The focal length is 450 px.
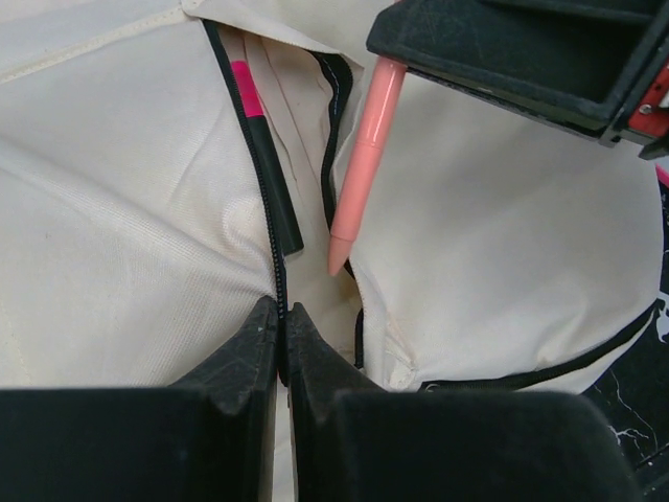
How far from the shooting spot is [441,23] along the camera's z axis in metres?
0.148

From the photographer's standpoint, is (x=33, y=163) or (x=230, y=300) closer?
(x=230, y=300)

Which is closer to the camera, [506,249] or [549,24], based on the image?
[549,24]

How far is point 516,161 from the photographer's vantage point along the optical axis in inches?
9.86

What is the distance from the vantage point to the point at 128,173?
19.6cm

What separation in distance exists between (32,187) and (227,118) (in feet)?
0.313

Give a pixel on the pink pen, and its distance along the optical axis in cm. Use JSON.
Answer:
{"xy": [361, 168], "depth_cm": 16.8}

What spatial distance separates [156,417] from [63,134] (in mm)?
216

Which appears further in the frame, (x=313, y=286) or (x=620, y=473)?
(x=313, y=286)

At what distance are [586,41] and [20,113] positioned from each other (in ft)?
0.757

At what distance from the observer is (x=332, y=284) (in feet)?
0.771

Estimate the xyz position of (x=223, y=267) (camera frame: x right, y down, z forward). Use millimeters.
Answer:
(-44, 6, 174)

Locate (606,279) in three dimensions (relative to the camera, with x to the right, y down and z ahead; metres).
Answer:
(0.142, 0.015, 0.250)

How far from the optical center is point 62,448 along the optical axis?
2.9cm

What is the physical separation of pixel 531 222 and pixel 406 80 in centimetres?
10.1

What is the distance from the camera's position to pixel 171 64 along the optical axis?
20.8cm

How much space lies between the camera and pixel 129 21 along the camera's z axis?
21.0cm

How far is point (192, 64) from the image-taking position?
20.7 centimetres
